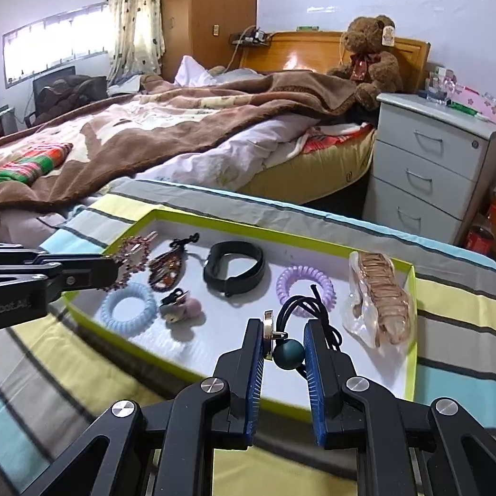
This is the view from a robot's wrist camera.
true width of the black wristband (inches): 2.1
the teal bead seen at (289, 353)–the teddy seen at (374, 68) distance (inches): 44.1
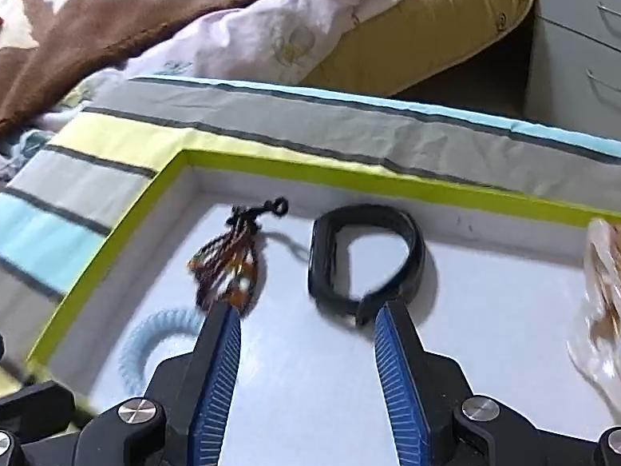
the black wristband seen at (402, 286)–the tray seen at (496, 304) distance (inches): 1.8
